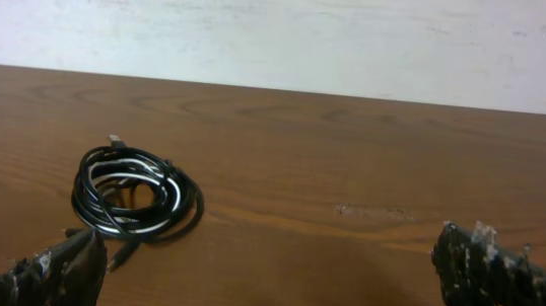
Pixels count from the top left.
**Question:** Pixel [150, 264] nearer to the lens than pixel [345, 23]? Reply YES or NO.
**Answer:** YES

**Question:** Pixel [70, 92] is it farther from camera than pixel [234, 244]? Reply YES or NO.
**Answer:** YES

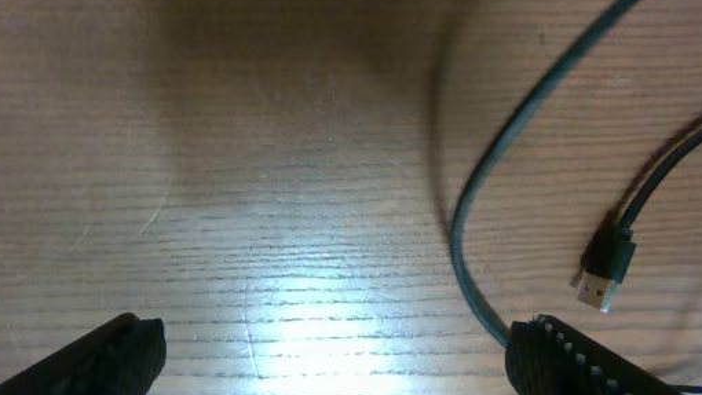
**Question:** Pixel [174, 103] nearer to the lens than pixel [581, 145]? Reply YES or NO.
**Answer:** YES

**Question:** Pixel [28, 62] is it farther from camera than pixel [492, 336]? Reply YES or NO.
**Answer:** NO

